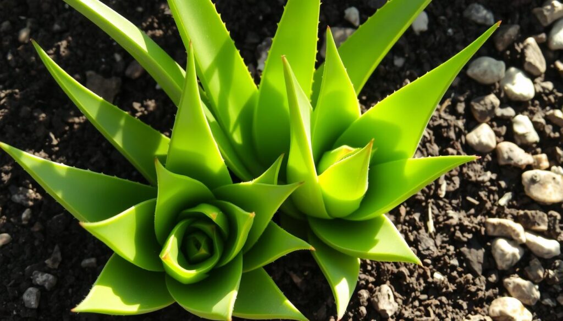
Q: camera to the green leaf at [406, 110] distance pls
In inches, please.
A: 23.0 inches
